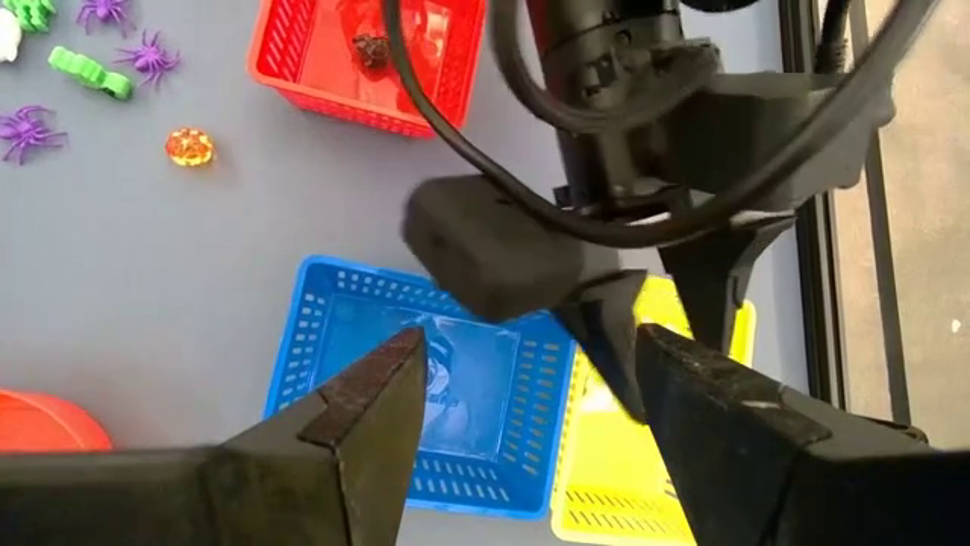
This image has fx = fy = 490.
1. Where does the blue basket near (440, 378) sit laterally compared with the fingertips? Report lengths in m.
left: 0.037 metres
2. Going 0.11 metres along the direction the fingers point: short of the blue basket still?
yes
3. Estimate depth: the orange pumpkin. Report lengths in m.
0.275 metres
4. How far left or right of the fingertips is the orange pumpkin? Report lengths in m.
left: 0.176 metres
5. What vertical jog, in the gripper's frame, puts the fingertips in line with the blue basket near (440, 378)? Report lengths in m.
down: 0.116 metres
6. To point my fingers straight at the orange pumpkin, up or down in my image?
up
